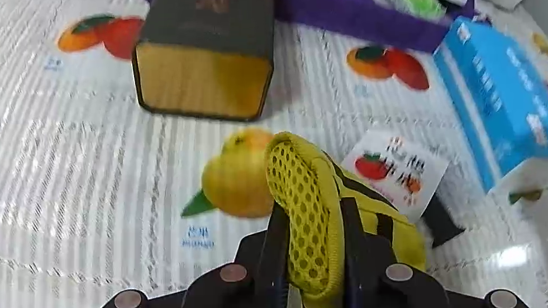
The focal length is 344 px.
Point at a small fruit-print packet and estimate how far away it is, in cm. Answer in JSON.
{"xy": [397, 172], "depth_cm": 22.6}
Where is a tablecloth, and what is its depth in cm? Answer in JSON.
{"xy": [39, 122], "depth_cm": 17.5}
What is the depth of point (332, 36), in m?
0.308
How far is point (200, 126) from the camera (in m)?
0.214
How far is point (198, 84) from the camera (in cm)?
19.2
